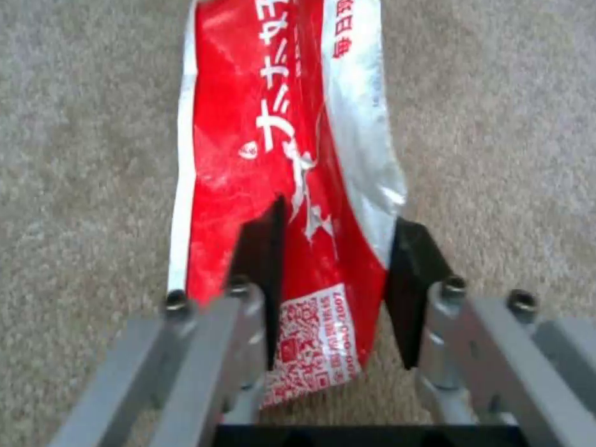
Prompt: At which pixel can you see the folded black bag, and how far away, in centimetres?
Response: No folded black bag in this image

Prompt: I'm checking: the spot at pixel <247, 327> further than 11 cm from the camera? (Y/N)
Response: N

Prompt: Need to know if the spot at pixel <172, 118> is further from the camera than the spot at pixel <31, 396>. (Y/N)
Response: Y

